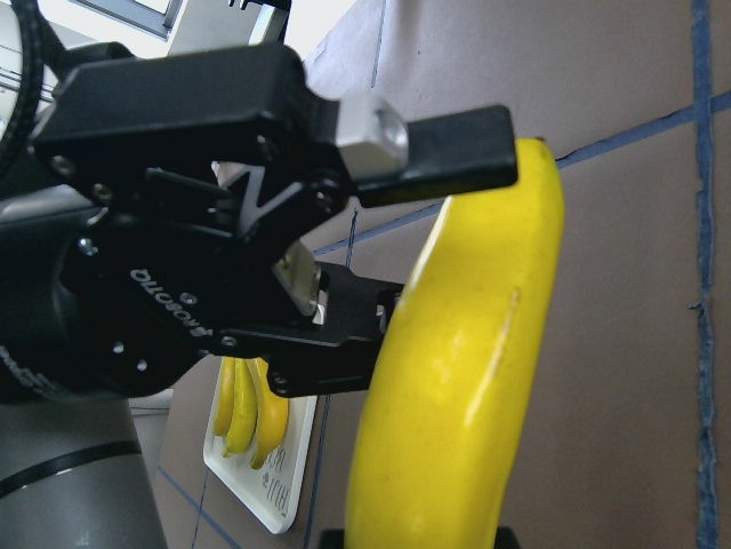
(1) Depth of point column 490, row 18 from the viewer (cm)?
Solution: approximately 48.7 cm
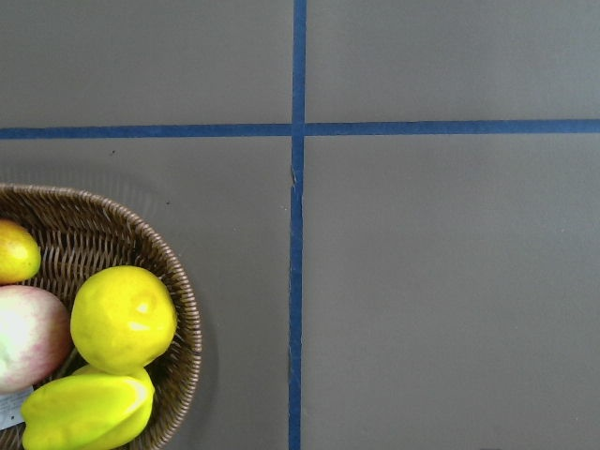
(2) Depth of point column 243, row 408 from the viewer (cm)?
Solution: approximately 36.3 cm
